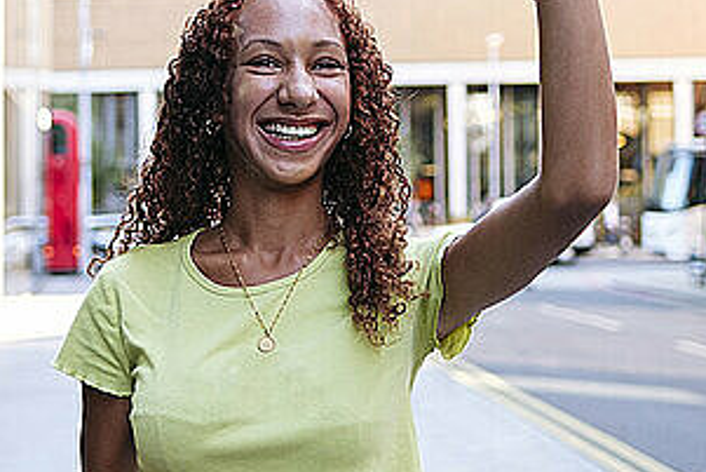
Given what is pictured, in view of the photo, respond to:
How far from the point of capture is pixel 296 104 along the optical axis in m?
1.93

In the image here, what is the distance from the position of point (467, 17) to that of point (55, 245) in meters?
24.8

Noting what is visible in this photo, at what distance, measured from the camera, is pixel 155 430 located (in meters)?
1.87

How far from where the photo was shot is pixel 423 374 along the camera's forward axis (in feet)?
42.1

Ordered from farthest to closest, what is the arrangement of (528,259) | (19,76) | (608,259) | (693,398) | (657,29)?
(657,29) > (608,259) > (19,76) > (693,398) > (528,259)

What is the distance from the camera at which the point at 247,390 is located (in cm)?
186

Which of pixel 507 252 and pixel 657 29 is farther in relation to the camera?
pixel 657 29

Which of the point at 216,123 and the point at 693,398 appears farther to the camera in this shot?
the point at 693,398

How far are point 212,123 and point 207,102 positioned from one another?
4cm

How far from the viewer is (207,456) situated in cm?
187

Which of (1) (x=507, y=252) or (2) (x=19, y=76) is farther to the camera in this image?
(2) (x=19, y=76)

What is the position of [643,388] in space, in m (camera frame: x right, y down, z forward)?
(2.41, 1.26, 11.63)

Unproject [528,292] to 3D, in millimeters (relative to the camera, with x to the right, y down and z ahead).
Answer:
(3143, 1000, 24909)

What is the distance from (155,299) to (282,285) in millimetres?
185

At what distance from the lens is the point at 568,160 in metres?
1.76

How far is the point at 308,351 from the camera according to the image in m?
1.89

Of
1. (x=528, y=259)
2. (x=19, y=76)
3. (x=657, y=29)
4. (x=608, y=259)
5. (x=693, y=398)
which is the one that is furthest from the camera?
(x=657, y=29)

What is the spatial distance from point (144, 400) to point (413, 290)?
1.31 feet

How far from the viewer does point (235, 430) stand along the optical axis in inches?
73.1

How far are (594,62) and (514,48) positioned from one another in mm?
49588

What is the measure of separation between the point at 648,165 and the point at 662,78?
5.47 metres

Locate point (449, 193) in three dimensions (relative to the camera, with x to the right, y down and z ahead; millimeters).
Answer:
(3560, -1570, 51352)

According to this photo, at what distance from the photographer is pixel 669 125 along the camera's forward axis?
49.7m
